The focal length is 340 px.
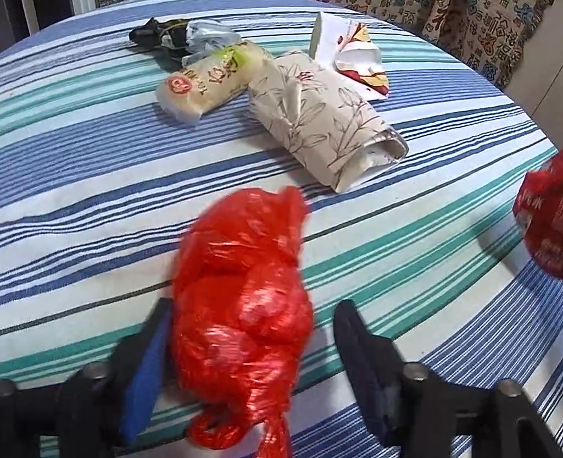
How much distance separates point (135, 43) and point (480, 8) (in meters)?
0.905

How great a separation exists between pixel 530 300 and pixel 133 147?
0.258 metres

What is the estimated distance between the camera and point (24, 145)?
0.524ft

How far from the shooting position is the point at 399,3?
2.585 feet

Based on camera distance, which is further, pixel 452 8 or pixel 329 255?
pixel 452 8

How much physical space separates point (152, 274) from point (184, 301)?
0.041m

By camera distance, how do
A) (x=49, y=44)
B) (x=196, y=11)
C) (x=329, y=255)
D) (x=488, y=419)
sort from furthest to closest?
(x=196, y=11) → (x=49, y=44) → (x=329, y=255) → (x=488, y=419)

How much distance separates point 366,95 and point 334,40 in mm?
52

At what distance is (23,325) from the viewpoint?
0.357ft

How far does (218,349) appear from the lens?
0.092 metres

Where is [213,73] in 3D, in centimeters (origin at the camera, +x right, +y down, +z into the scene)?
(-4.0, -9.3, 18.4)

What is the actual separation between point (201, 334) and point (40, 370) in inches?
3.10

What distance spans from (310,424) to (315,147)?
4.97 inches

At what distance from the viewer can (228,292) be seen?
102mm

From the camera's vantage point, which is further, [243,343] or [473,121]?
[473,121]

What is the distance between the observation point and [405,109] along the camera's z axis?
0.246 meters

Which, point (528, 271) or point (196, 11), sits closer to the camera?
point (528, 271)

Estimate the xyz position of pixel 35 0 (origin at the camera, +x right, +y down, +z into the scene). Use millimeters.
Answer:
(-533, -504, 460)

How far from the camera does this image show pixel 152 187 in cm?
16.0

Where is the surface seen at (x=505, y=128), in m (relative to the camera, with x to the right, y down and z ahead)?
(0.232, -0.098, 0.278)

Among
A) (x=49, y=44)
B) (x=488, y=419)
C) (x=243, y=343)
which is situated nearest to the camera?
(x=488, y=419)

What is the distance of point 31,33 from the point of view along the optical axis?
20.64 inches

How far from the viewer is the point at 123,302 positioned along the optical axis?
0.127 metres
